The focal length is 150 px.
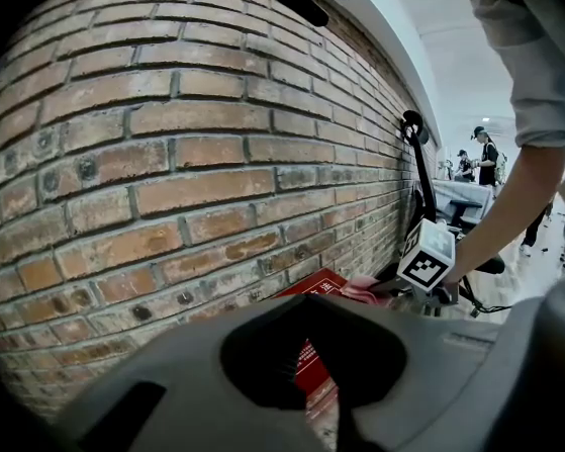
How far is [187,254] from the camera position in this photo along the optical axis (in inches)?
9.26

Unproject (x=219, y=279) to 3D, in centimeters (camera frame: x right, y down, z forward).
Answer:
(-11.9, 10.1, 27.4)

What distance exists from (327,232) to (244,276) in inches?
9.97

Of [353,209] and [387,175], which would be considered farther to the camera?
[387,175]

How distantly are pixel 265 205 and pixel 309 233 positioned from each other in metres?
0.144

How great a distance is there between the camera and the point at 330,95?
31.9cm

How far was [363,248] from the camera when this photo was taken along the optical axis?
575 mm

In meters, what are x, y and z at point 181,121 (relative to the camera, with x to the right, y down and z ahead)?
(-0.157, -0.154, 0.184)

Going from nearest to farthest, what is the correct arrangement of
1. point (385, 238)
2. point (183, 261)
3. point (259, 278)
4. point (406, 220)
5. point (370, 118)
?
point (183, 261), point (259, 278), point (370, 118), point (385, 238), point (406, 220)

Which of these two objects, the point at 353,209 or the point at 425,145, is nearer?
the point at 353,209

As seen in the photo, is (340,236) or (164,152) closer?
(164,152)

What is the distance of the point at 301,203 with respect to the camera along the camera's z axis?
0.345m

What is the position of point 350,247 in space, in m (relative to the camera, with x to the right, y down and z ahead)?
(0.242, 0.078, 0.511)

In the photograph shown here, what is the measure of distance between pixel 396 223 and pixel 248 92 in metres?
0.989

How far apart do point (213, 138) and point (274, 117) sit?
125 millimetres

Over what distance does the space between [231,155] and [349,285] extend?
0.359 metres

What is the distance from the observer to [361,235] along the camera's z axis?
0.540 m

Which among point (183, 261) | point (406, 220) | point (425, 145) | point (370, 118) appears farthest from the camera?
point (425, 145)

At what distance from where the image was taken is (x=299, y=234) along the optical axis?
1.185ft

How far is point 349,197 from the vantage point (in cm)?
44.6

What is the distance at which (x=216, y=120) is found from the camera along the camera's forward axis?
0.694 ft

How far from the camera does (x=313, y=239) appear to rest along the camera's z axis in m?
0.393

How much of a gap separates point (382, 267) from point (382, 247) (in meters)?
0.174
